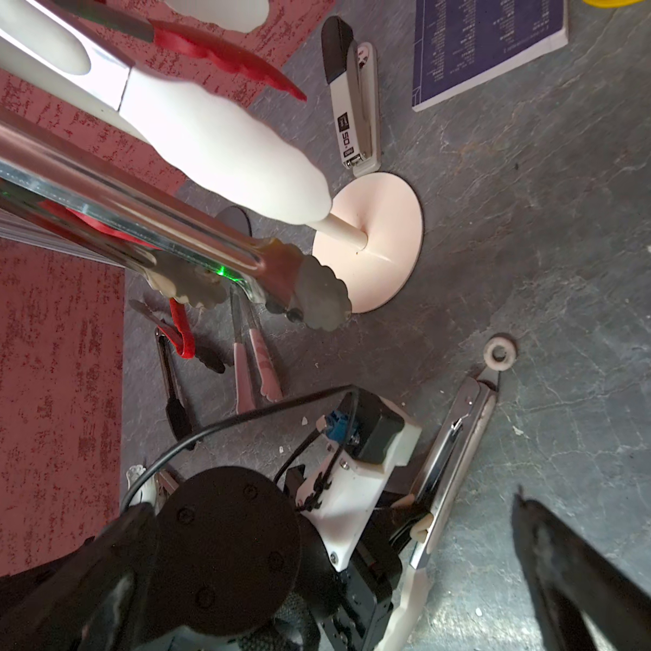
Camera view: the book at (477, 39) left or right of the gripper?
right
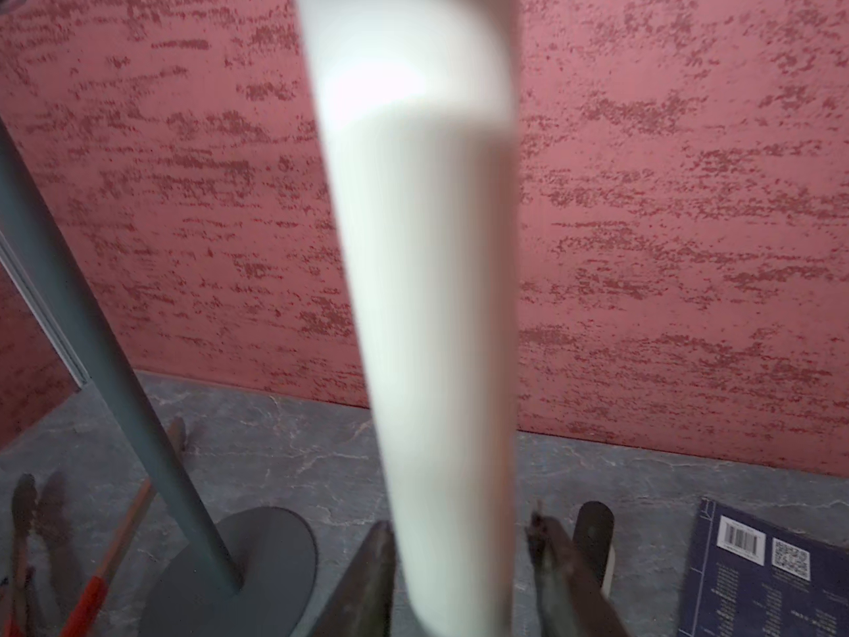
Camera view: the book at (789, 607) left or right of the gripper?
right
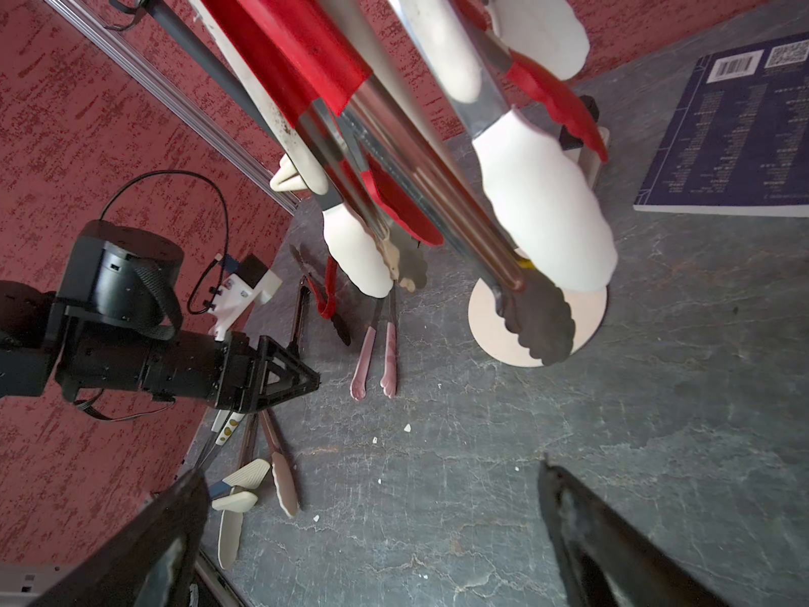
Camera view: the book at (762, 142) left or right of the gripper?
right
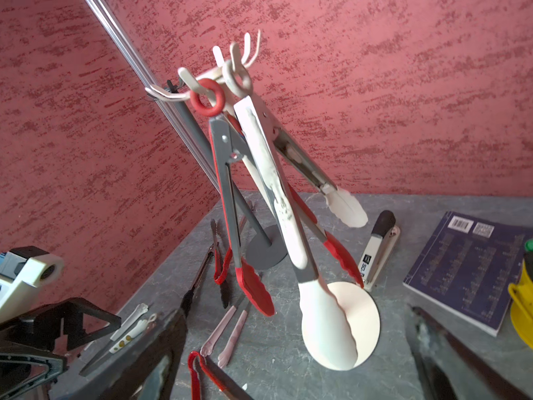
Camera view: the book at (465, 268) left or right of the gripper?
right
